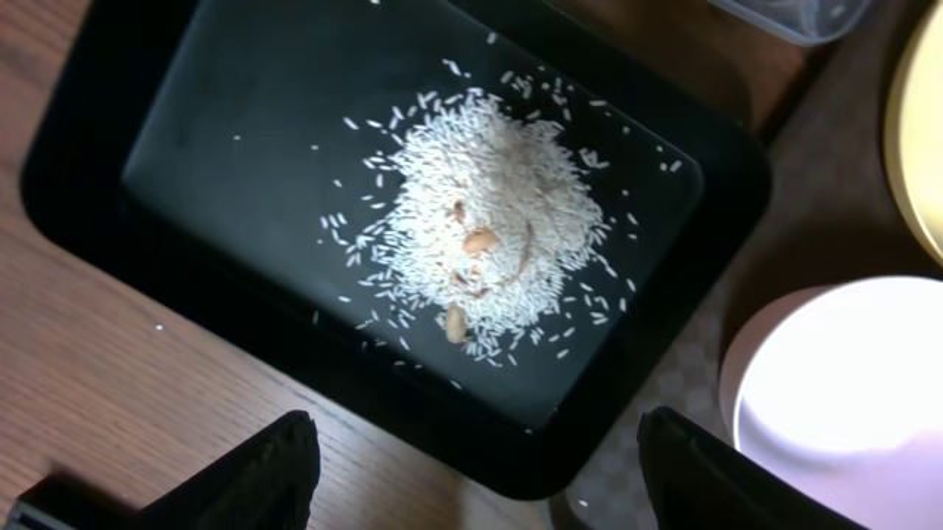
[request] Find the gripper displacement, left-right and up-down in the camera view, that aligns it with the smooth round yellow plate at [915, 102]. Give it in inches. Answer in JSON. Use signs: + is right and up.
[reply] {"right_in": 7.7, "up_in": 1.8}
[request] What's the remaining forward stroke to the smooth round yellow plate? Give it in inches. Answer in JSON.
[reply] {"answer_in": 5.9}
